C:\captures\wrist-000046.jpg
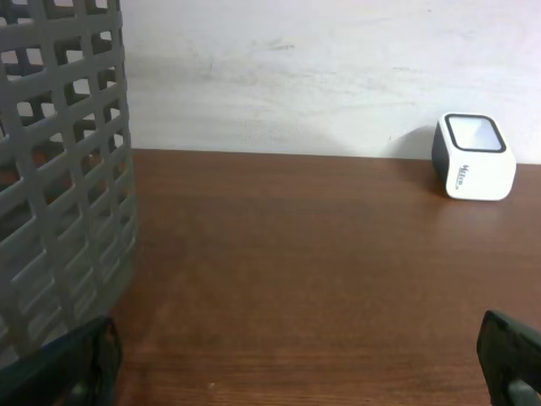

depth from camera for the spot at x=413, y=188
0.518 meters
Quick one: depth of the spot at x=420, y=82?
0.550 meters
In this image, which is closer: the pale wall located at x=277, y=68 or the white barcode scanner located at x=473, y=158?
the white barcode scanner
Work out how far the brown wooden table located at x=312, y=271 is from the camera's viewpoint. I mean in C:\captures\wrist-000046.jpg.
0.368 meters
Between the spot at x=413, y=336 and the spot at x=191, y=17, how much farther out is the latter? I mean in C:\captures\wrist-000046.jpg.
0.246 meters
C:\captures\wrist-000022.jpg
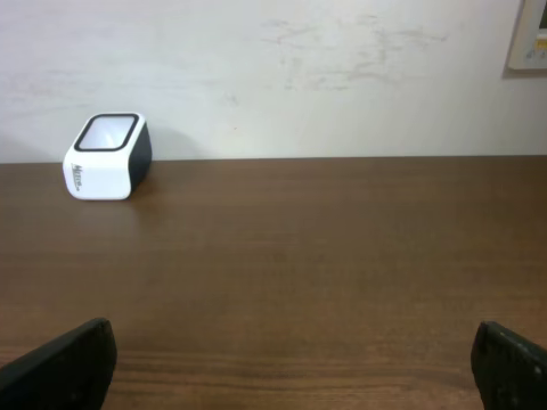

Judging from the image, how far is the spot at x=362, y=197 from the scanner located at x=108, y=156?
0.345 meters
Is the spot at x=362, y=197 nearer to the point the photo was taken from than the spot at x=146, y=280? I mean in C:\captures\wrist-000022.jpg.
no
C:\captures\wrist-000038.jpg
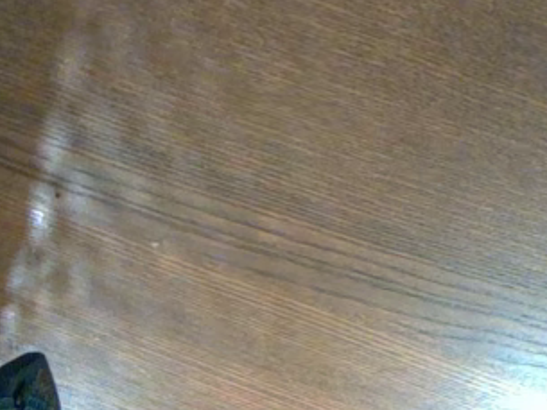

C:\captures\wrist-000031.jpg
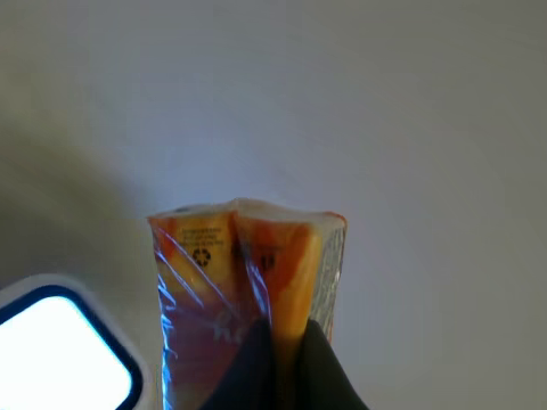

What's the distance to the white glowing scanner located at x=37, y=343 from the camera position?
0.170 meters
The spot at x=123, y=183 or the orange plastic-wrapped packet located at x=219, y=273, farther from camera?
the spot at x=123, y=183
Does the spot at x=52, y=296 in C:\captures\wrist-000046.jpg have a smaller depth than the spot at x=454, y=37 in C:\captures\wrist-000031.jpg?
no
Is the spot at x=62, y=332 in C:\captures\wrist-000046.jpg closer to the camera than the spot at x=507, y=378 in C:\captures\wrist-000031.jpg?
no
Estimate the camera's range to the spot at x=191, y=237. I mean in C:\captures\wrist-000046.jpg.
0.422 meters
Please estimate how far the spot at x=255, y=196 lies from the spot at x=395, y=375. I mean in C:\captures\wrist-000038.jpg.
0.109 meters
